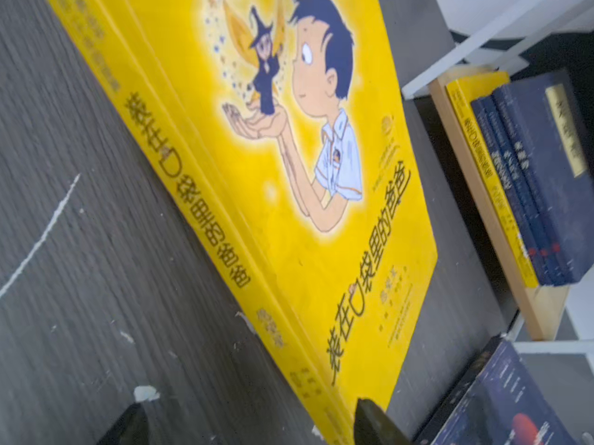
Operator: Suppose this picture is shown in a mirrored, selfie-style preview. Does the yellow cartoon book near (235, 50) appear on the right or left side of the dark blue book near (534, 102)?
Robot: right
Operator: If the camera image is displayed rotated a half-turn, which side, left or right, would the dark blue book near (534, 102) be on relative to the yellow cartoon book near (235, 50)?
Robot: left
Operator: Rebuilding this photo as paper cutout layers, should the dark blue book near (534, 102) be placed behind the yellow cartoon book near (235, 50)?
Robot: yes
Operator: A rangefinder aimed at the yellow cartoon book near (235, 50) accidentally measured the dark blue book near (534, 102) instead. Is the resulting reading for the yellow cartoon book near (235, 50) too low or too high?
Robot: too high
